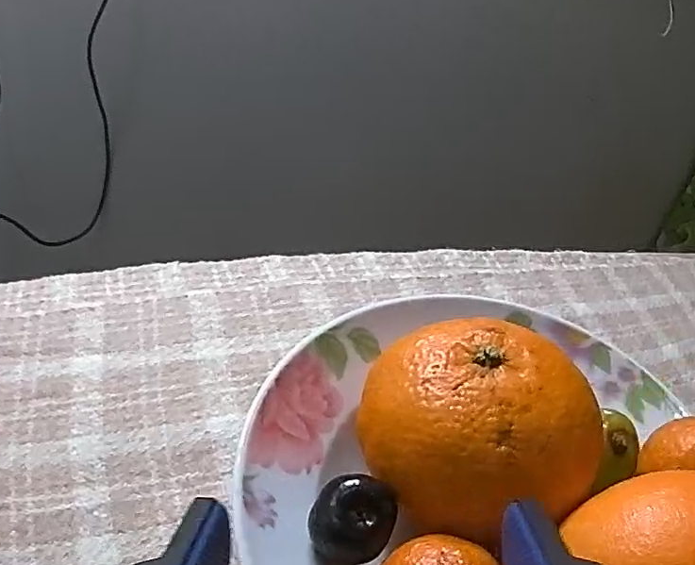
Q1. The dark plum located at (353,518) — depth in cm? No need to be exact.
A1. 14

Q2. Which object has the greater depth, the spot at (490,147) or the floral plate located at (285,412)?
A2. spot at (490,147)

Q3. Where along the depth axis is the spot at (417,310), counting from the camera in cm? No need to be exact.
A3. 21

Q4. what depth is the spot at (325,378) at
In cm, please. No need to be exact.
A4. 18

Q5. The spot at (110,435) is how far from the camera in cm? No need to be exact.
A5. 18

Q6. How far off is the spot at (31,211) from whoever took this picture in cm? No need to be exact.
A6. 48

Q7. Which has the larger distance to the camera, the spot at (437,359) or the spot at (383,3)?
A7. spot at (383,3)

